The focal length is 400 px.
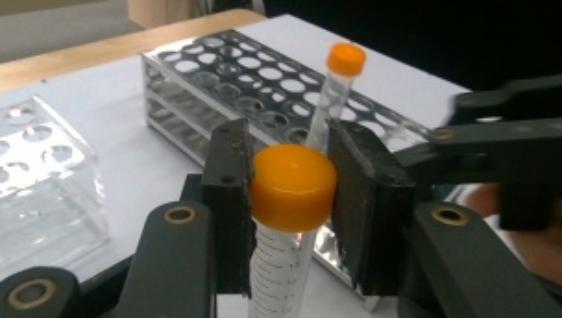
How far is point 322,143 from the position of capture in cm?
25.7

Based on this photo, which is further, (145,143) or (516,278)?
(145,143)

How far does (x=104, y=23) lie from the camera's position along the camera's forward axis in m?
2.149

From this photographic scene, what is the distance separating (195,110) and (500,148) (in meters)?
0.225

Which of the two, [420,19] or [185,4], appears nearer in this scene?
[420,19]

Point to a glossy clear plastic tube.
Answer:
(276, 294)

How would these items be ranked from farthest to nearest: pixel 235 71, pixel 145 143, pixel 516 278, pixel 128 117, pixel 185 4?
pixel 185 4 → pixel 128 117 → pixel 145 143 → pixel 235 71 → pixel 516 278

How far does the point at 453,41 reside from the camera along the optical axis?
3.547 ft

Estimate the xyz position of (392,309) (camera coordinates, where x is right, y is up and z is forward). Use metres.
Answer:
(0.068, -0.093, 0.256)

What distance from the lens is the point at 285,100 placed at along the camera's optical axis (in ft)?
0.942

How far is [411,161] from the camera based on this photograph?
5.27 inches

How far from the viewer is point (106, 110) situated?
0.371 meters

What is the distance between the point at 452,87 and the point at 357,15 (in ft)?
2.691

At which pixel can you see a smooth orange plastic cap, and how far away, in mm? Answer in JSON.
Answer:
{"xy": [293, 187], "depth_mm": 94}

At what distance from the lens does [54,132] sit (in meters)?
0.227

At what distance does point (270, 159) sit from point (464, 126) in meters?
0.079

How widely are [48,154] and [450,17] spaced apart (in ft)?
3.560

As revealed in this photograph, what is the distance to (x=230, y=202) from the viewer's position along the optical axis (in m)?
0.076

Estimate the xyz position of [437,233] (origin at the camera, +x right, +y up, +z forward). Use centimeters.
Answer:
(2.5, -1.2, 6.9)
